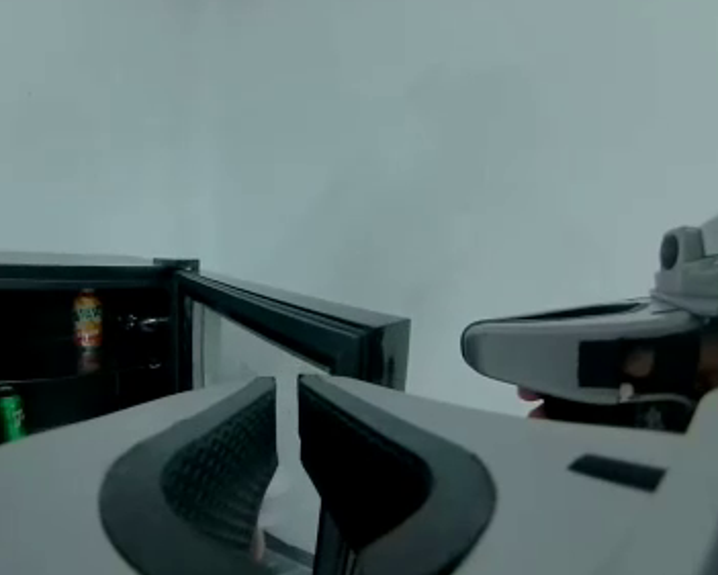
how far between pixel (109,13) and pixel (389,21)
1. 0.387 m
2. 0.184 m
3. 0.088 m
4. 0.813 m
4
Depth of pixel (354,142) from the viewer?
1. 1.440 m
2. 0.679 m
2
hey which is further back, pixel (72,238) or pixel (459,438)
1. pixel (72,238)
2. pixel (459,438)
1
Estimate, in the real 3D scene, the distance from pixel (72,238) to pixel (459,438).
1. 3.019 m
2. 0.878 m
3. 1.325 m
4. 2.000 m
2
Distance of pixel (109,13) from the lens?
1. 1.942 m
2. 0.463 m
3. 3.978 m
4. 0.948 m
2
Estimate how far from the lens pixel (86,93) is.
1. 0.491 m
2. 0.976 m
1
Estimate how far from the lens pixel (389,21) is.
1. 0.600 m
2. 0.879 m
1
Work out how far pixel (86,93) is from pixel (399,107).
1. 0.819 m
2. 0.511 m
1
